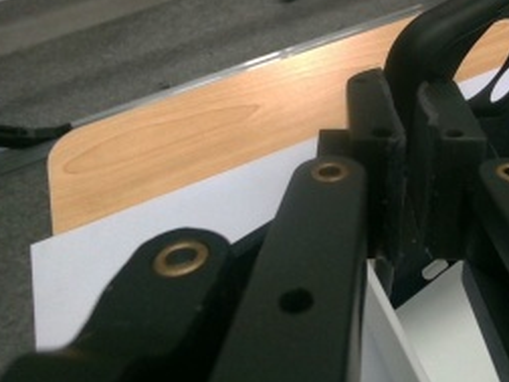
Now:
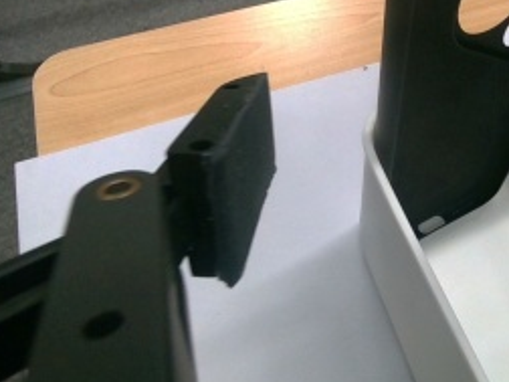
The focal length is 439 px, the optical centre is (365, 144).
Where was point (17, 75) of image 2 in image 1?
[42, 139]
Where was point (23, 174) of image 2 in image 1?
[38, 254]
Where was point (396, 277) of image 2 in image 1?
[389, 344]
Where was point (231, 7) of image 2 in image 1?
[240, 56]
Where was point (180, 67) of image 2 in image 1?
[184, 135]
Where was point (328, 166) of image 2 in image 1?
hidden
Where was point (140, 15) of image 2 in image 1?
[154, 71]
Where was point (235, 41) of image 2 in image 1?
[234, 105]
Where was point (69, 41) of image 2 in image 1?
[89, 102]
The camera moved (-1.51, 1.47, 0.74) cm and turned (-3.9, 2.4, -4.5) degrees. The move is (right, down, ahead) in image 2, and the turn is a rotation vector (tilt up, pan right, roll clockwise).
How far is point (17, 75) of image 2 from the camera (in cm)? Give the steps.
Match in image 1: (42, 139)
Lens distortion: small
With the camera's turn undone = (42, 139) rotated by (3.9, -2.4, 4.5) degrees = (14, 81)
Shift in y = 81 - 75 = 6 px, too small to triangulate
Depth by eye: about 101.7 cm
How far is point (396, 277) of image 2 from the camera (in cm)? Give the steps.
Match in image 1: (389, 344)
Lens distortion: small
With the camera's turn undone = (389, 344) rotated by (3.9, -2.4, 4.5) degrees = (356, 309)
Shift in x = 356 - 396 = -40 px
Pixels from centre = 356 - 365 = -9 px
Depth = (focal length * move right - pixels from centre * move ahead) / shift = (439 * (-1.51) - (-9) * 0.74) / (-40) = (-662.89 - (-6.66)) / (-40) = -656.23 / (-40) = 16.4 cm
